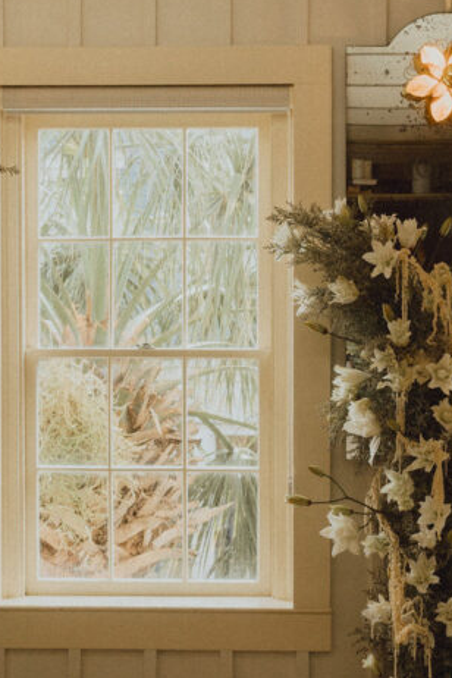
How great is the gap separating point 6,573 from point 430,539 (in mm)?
1486

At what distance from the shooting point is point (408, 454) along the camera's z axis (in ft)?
12.3

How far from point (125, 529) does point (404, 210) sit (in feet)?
4.75

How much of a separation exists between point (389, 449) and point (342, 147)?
1.03 meters

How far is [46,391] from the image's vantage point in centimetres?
429

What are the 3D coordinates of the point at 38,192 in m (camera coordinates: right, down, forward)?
(-0.65, -0.51, 4.24)

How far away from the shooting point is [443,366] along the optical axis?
3.68m

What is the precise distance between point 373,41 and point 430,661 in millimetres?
1991

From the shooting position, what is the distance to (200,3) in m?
4.12

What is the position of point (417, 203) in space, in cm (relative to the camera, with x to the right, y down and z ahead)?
(62, -44, 406)

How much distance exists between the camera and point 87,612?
416 centimetres

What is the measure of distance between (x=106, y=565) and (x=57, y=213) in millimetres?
1236

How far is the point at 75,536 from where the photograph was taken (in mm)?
4311

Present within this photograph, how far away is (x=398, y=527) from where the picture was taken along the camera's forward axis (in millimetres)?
3811

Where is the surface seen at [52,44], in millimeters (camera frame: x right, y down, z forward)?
(-588, -996, 4120)

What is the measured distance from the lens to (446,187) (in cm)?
407

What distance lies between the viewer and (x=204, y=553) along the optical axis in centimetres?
432

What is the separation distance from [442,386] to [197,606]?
3.82 feet
